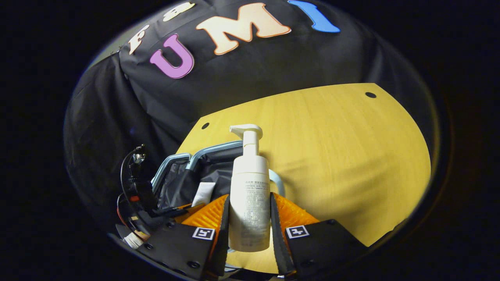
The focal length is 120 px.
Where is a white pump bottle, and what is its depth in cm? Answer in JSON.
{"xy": [249, 194], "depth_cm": 11.7}
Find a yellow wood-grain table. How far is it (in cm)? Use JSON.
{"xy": [343, 148], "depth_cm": 26.3}
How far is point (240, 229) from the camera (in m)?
0.095
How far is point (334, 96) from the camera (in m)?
0.415
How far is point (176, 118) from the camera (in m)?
0.748
